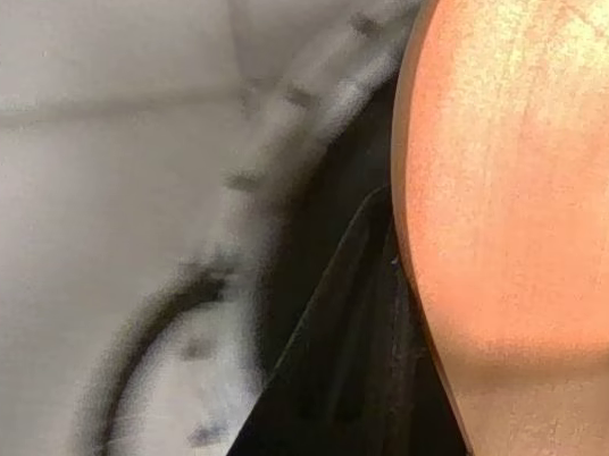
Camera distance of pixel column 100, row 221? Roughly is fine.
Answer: approximately 0.67 metres
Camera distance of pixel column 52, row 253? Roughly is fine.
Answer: approximately 0.67 metres
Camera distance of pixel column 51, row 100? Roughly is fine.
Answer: approximately 0.66 metres
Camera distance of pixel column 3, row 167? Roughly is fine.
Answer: approximately 0.66 metres
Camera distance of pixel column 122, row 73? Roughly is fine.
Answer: approximately 0.66 metres
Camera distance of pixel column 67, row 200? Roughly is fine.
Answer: approximately 0.67 metres
